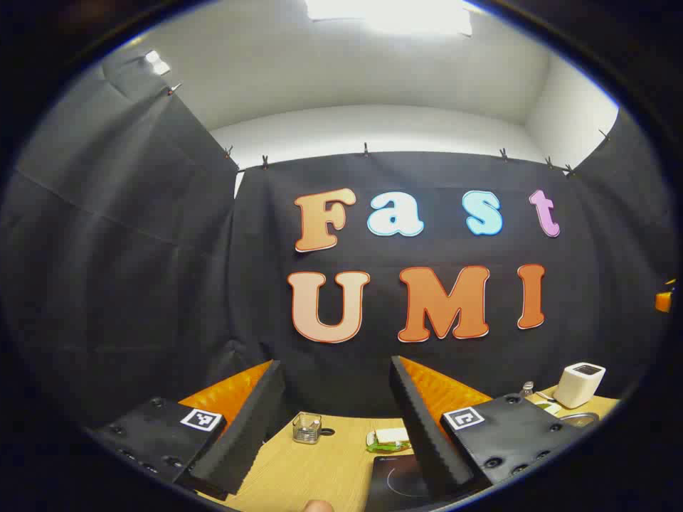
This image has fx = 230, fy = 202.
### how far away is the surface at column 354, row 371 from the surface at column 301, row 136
2668 millimetres.

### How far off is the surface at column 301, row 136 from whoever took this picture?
2315 millimetres.

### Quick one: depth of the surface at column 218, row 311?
857 millimetres.

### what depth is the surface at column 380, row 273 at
887 millimetres.

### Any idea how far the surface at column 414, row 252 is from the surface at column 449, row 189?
419 millimetres.

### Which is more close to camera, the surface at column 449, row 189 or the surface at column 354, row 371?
The surface at column 354, row 371.

